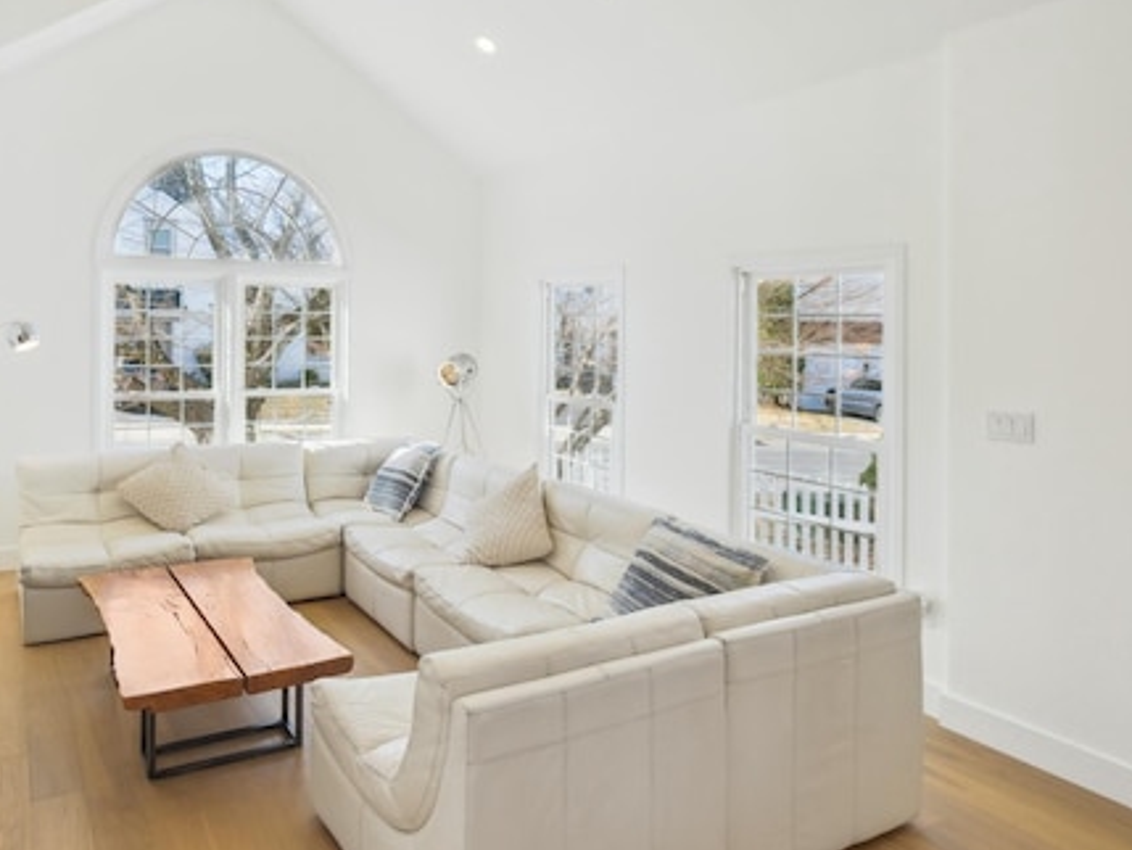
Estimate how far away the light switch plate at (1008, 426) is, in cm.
342.5
